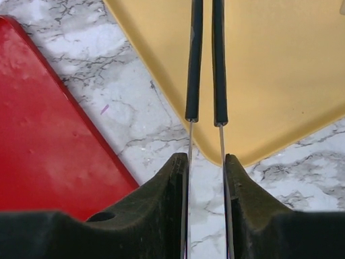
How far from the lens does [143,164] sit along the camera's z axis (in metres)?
0.288

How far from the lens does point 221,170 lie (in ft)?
0.908

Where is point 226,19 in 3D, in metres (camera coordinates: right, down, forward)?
(0.044, -0.090, 0.231)

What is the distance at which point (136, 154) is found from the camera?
28.5 cm

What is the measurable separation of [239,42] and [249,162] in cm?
10.5

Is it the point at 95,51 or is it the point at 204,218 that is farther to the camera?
the point at 204,218

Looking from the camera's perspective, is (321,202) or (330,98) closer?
(330,98)

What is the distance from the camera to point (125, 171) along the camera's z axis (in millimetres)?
288

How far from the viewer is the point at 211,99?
0.831 ft

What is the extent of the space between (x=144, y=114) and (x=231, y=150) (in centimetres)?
8.6

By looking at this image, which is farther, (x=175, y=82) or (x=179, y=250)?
(x=175, y=82)

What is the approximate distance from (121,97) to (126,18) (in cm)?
6.8

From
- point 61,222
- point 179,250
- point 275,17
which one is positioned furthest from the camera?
point 275,17

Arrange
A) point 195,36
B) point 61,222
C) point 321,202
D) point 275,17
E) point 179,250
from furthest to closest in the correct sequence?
point 321,202 > point 275,17 > point 195,36 > point 179,250 > point 61,222

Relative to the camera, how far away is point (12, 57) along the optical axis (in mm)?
273

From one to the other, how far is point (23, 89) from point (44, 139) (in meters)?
0.048

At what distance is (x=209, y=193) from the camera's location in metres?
0.286

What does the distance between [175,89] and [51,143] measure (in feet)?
0.425

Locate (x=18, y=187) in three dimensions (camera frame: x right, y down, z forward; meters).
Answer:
(-0.151, 0.057, 0.315)

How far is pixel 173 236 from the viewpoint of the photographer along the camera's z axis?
9.7cm

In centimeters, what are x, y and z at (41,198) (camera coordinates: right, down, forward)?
(-12.8, 6.9, 31.5)

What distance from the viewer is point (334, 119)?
231 millimetres

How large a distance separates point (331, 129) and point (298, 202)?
8.0 cm
